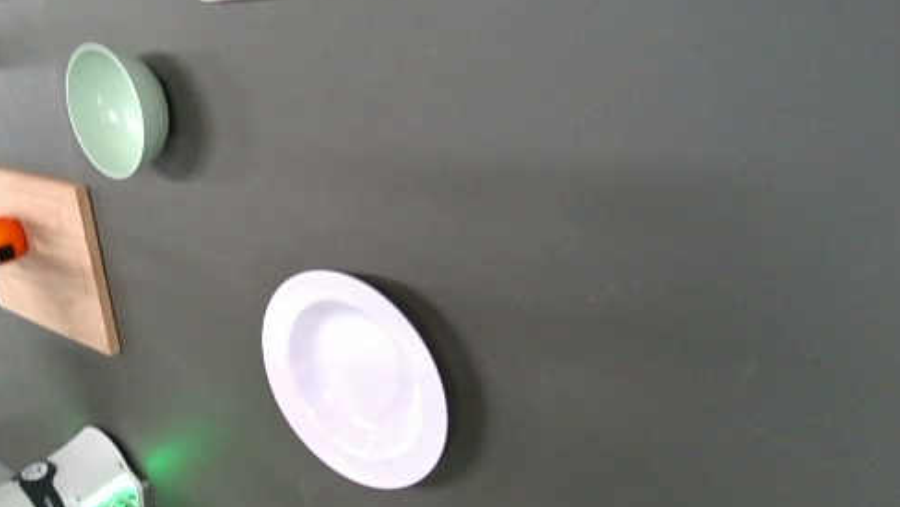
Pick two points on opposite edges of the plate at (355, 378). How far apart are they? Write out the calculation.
Physical span ~ 21.8 cm
Edges: (295, 277), (413, 483)
Apparent span = sqrt((413 - 295)**2 + (483 - 277)**2) = 237 px
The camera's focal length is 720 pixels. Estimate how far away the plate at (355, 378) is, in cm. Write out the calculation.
Depth = focal length * physical span / apparent span = 720 * 21.8 / 237 = 66.2 cm
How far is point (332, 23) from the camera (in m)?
0.58
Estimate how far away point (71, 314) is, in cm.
102.3
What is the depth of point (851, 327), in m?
0.41
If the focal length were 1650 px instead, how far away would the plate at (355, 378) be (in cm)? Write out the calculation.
Depth = focal length * physical span / apparent span = 1650 * 21.8 / 237 = 151.8 cm
